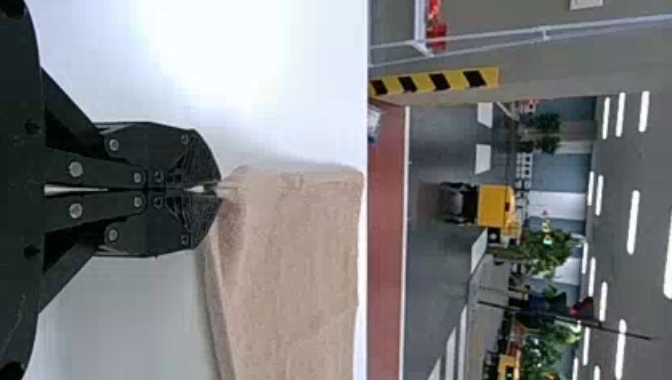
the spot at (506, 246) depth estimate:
807 cm
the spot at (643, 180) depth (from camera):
635 cm
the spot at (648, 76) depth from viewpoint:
168 cm
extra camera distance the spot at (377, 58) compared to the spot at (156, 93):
182 cm
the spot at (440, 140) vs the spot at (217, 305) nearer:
the spot at (217, 305)
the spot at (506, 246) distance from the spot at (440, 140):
525 cm
